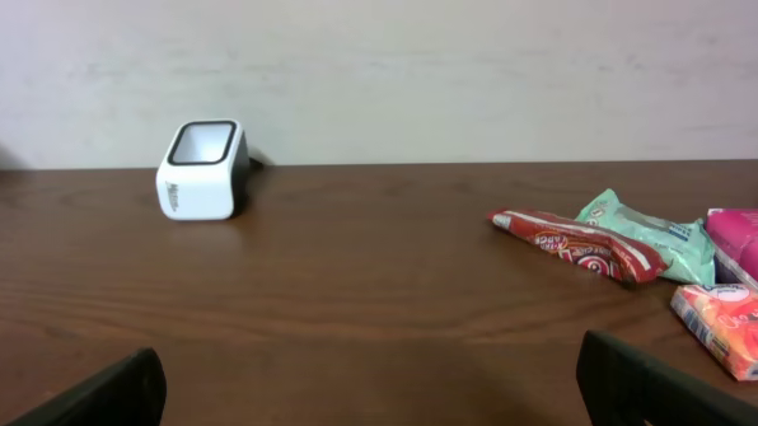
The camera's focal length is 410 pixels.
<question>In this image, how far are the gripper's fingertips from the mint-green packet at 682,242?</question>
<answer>38.2 centimetres</answer>
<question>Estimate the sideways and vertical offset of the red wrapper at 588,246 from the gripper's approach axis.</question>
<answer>right 20.5 centimetres / down 9.9 centimetres</answer>
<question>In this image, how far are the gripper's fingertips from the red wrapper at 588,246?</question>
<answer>34.7 centimetres</answer>
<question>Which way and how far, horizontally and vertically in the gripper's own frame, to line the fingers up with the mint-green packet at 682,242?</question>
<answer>right 27.7 centimetres / down 8.8 centimetres</answer>
